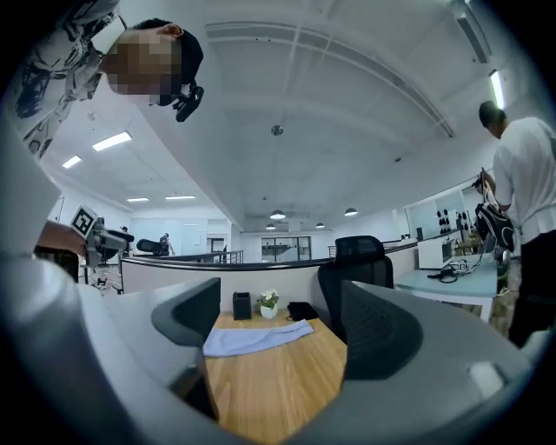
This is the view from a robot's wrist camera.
The surface at (184, 221) closer than 38 feet to the lens? True or false? -> True
Compute the norm of the vector from the surface at (184, 221) to the surface at (295, 162). Answer in feet. Just the number. -> 16.4
Is the surface at (172, 247) nearer than 30 feet to the camera or not? True or false? -> True
How far is the surface at (163, 213) from me, looking through this camera, in feet? Just the number. -> 15.6
